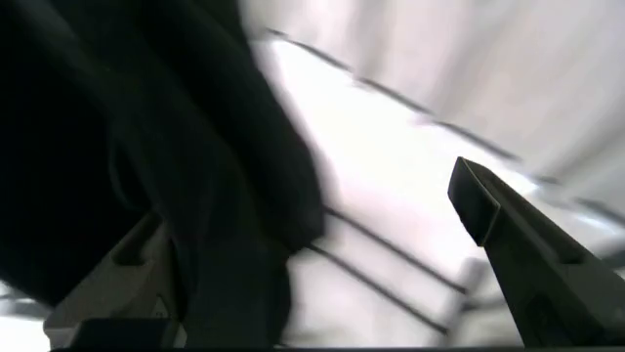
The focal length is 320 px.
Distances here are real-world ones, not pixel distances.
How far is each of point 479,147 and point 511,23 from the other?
464mm

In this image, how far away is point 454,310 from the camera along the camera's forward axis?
3.182ft

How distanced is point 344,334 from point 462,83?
3.100 ft

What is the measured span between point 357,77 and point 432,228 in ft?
2.342

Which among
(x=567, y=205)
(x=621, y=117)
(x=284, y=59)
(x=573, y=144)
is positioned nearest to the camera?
(x=621, y=117)

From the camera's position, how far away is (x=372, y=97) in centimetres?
137.4

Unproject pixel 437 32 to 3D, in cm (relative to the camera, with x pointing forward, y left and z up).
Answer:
(107.5, -43.5, 49.3)

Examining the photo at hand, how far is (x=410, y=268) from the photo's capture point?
1.029 metres

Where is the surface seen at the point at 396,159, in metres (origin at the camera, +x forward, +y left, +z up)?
(1.228, -0.337, 0.065)

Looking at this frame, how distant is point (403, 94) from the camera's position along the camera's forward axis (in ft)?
4.339

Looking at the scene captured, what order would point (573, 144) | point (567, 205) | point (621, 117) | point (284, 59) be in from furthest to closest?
point (284, 59) → point (567, 205) → point (573, 144) → point (621, 117)

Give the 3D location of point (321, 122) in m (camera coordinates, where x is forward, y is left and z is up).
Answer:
(1.307, -0.048, 0.222)

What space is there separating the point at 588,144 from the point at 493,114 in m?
0.297

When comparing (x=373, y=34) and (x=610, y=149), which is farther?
(x=373, y=34)

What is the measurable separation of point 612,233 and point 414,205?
27.49 inches

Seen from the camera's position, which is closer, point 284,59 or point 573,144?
point 573,144

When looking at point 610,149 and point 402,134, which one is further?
point 402,134

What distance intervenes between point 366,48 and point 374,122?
11.91 inches

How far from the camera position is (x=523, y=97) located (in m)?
1.055

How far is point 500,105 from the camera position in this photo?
3.673 ft

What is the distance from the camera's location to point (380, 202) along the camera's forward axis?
114.0 centimetres

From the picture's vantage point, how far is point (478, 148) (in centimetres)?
124.2

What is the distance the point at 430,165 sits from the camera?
4.001 feet
